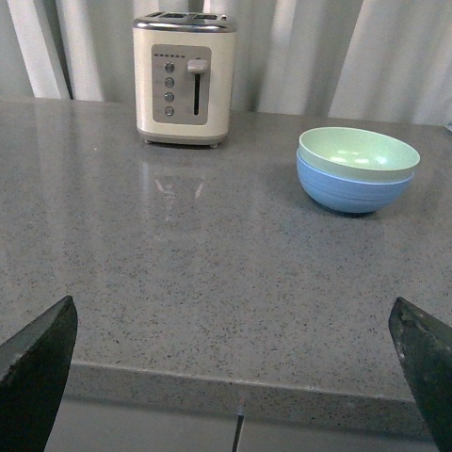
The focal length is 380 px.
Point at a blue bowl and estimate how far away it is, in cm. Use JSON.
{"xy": [338, 193], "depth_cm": 41.4}
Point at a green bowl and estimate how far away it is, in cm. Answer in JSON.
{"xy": [357, 154], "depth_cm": 50.0}
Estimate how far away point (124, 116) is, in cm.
75.7
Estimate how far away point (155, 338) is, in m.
0.280
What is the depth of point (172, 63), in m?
0.536
